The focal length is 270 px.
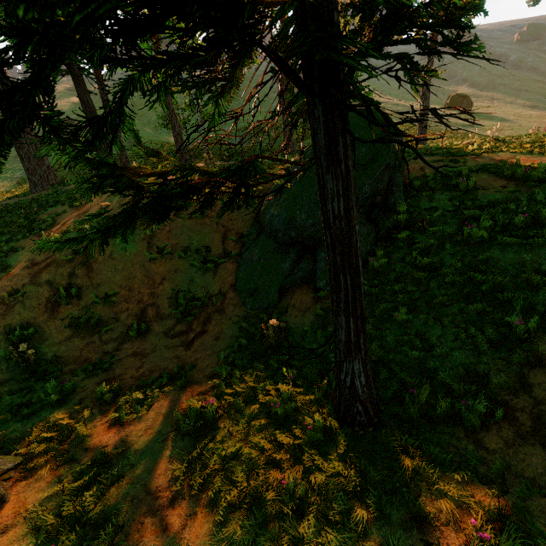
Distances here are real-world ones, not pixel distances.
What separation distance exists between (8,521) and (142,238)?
7011 millimetres

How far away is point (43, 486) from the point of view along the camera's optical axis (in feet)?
13.1

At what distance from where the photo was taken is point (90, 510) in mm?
3588

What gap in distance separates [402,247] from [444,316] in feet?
7.03

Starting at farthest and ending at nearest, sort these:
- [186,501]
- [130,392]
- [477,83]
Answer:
1. [477,83]
2. [130,392]
3. [186,501]

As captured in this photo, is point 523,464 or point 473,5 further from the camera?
point 473,5

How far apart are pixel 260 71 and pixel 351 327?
80.2 metres

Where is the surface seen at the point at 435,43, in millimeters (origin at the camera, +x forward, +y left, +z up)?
(3428, -2041, 2887)

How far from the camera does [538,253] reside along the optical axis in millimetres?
5320

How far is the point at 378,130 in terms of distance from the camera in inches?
292

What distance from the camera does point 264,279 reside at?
25.3 feet

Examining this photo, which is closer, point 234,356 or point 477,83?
point 234,356

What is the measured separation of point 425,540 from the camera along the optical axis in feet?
9.15

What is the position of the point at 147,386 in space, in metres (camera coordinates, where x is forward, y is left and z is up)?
(5.84, 2.69, -2.44)

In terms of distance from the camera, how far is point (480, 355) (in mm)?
4578

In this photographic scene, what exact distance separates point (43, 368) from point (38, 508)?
432 centimetres

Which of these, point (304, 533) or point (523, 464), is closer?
point (304, 533)

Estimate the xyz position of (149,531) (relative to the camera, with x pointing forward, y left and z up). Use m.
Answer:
(3.28, 1.48, -3.10)

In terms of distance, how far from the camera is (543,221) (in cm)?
571

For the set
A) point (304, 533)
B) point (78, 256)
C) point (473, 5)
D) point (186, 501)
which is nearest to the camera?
point (304, 533)

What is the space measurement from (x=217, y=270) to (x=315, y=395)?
5146mm

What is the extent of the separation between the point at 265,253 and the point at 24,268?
25.5ft

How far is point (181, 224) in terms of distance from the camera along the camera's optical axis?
9.20 metres
